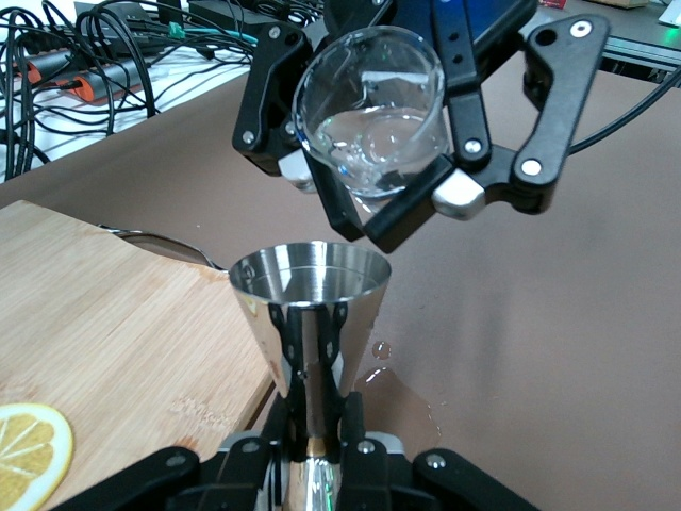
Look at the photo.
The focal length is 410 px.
| which farther the cup located at [371, 112] vs the small puddle located at [393, 406] | The small puddle. |
| the cup located at [371, 112] width estimate | 5.3 cm. |
